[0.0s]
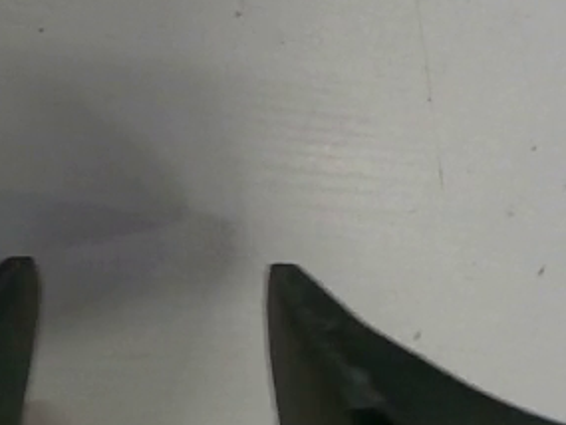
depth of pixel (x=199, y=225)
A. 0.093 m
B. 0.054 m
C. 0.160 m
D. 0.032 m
C.

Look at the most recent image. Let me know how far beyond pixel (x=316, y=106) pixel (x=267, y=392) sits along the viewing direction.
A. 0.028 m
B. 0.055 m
A.

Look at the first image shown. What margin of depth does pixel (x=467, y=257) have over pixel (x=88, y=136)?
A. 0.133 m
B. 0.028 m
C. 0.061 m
C.

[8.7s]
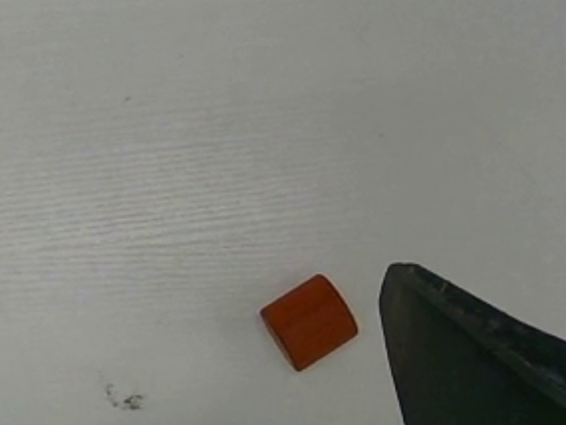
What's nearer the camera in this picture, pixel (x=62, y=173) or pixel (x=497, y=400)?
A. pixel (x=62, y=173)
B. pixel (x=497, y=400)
B.

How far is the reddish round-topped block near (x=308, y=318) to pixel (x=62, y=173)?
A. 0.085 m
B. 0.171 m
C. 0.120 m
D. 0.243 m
C.

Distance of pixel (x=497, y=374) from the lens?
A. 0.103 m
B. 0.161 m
A.

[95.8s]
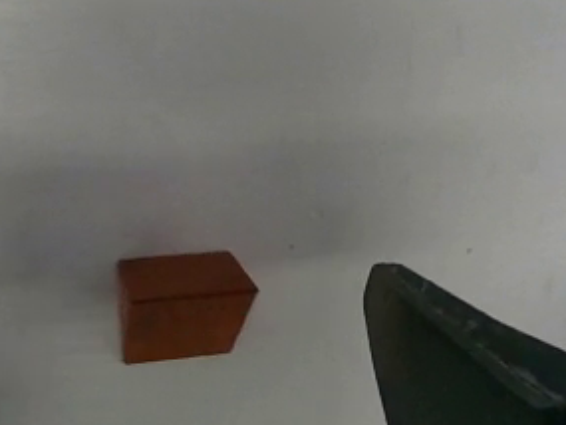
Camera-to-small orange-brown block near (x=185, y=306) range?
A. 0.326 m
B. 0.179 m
B.

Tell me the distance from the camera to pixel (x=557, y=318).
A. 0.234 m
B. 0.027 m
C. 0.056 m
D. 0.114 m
A.

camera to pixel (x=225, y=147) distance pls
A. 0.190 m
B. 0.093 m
A.

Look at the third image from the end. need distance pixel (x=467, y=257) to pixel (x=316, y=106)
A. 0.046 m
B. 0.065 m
B.

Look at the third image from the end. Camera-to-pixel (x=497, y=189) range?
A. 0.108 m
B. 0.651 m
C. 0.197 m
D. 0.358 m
C.

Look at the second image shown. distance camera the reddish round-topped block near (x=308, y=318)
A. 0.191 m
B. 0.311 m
B.

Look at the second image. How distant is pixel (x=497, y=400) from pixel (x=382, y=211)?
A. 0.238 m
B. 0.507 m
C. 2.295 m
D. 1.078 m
A.

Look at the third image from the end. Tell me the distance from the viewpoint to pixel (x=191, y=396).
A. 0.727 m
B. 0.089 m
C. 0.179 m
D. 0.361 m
C.

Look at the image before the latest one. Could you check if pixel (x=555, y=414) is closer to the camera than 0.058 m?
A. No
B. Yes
A.

